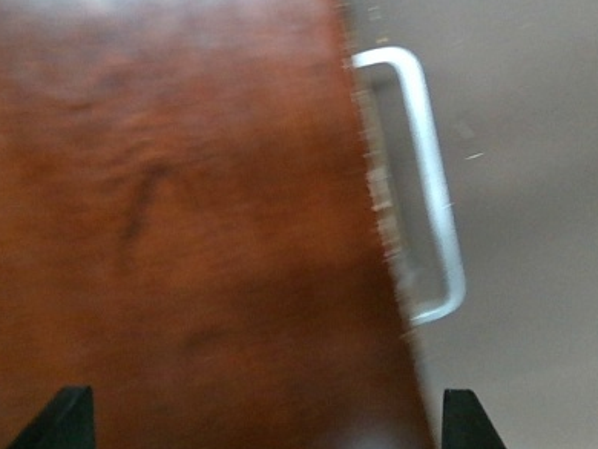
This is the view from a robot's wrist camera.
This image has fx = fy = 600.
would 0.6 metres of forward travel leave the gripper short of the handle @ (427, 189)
no
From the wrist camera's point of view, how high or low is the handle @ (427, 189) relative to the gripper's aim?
In the gripper's frame, the handle @ (427, 189) sits relative to its pointing line, up or down, at 0.023 metres up.
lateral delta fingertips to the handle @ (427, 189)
The sideways correction needed to align the end effector with the handle @ (427, 189) is 0.111 metres to the right.
